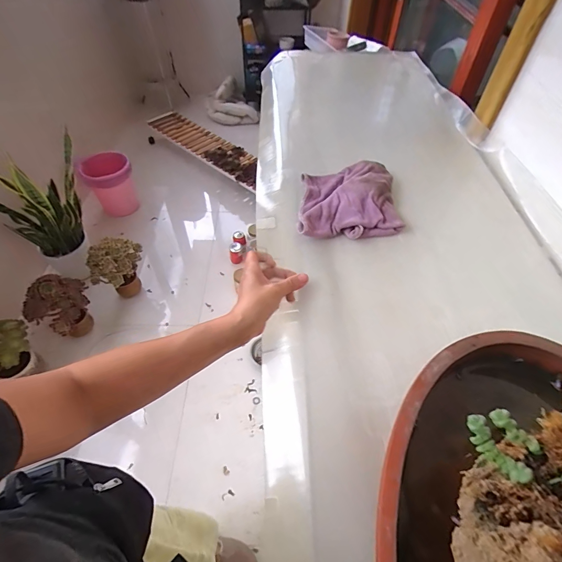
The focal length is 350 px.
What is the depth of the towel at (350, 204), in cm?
60.6
